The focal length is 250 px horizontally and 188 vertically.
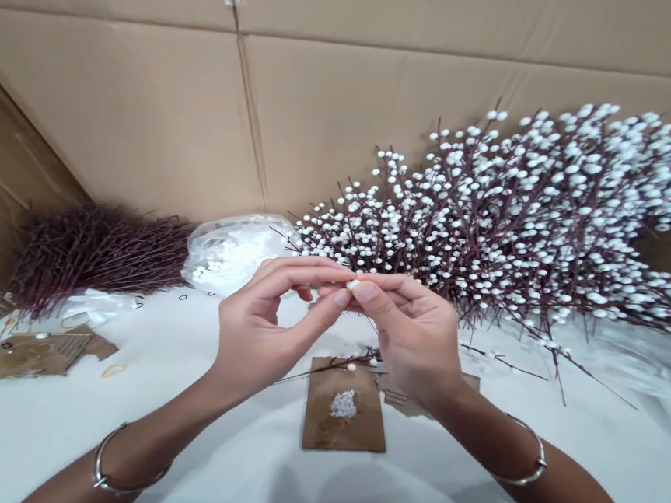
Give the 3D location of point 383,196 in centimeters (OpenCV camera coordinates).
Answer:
(8.3, -12.4, 43.4)

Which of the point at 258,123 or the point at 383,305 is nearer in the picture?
the point at 383,305

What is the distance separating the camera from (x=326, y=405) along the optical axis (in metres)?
0.291

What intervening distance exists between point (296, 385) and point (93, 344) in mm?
314

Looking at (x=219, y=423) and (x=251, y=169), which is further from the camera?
(x=251, y=169)

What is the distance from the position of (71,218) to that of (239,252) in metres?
0.281

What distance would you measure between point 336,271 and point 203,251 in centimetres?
39.6

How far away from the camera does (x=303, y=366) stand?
338 mm

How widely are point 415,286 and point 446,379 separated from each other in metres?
0.080

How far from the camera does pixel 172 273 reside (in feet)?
1.544

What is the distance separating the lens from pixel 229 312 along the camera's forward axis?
0.460 ft

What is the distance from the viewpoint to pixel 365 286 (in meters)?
0.160

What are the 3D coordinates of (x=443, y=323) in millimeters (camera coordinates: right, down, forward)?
(73, 66, 161)

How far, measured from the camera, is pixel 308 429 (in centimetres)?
26.6

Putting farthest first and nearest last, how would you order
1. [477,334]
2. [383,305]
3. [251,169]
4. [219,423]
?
[251,169] > [477,334] > [219,423] > [383,305]

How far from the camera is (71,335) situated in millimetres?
353

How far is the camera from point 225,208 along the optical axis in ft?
1.750

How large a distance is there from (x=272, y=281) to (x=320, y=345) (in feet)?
0.939

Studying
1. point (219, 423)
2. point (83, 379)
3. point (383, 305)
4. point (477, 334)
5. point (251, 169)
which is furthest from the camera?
point (251, 169)

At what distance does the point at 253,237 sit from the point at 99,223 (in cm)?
27.3

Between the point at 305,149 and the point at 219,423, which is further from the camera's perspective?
the point at 305,149

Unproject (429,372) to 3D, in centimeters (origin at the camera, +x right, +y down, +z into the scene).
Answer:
(5.8, 10.0, 14.3)

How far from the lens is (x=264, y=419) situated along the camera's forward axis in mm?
271
